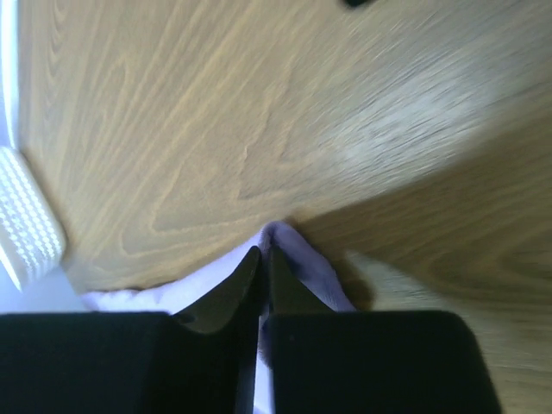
What distance is the spot at pixel column 512, row 103 from the camera at (centimetres)? Number only. -> 8.3
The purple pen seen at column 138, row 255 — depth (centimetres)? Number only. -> not visible
Give the pixel coordinates of the lavender cloth. -> column 315, row 269
